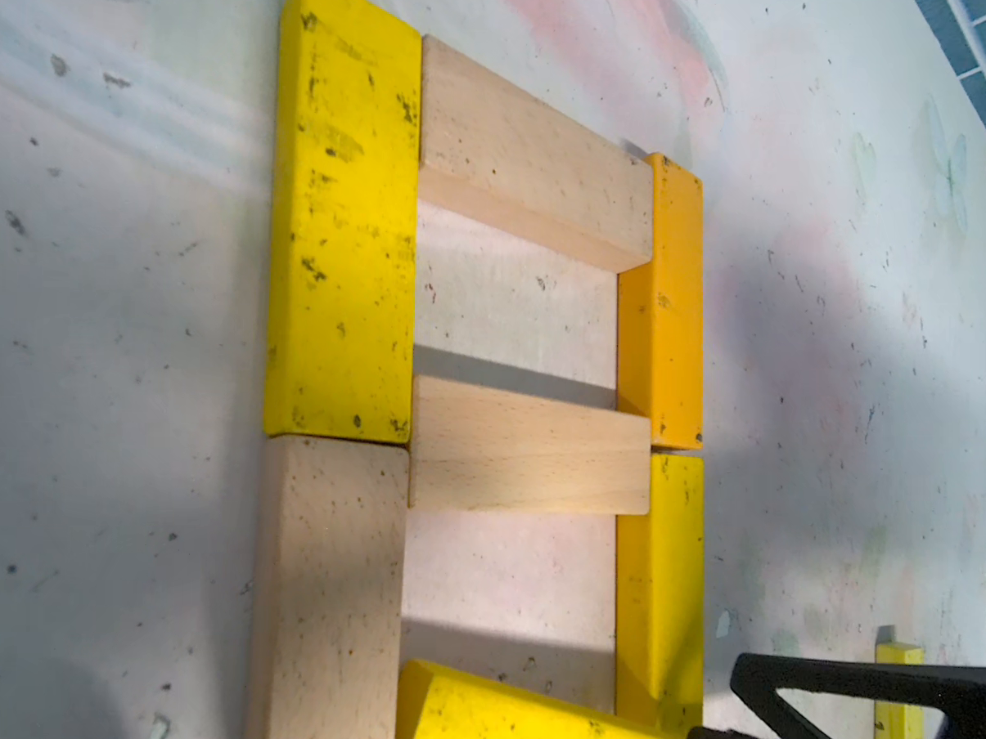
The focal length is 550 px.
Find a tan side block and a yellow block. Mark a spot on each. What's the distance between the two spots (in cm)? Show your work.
Tan side block: pixel (334, 485), depth ≈ 11.3 cm
Yellow block: pixel (344, 189), depth ≈ 11.7 cm
Gap in the image plane ≈ 5.9 cm
Depth gap = 11.7 − 11.3 = 0.4 cm
Distance = √(gap in the image plane² + depth gap²) = √(5.9² + 0.4²) = 5.9 cm
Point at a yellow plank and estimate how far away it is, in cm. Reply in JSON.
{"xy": [661, 536], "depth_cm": 17.8}
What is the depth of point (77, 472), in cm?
10.0
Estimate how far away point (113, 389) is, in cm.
10.3
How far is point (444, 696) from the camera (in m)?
0.129
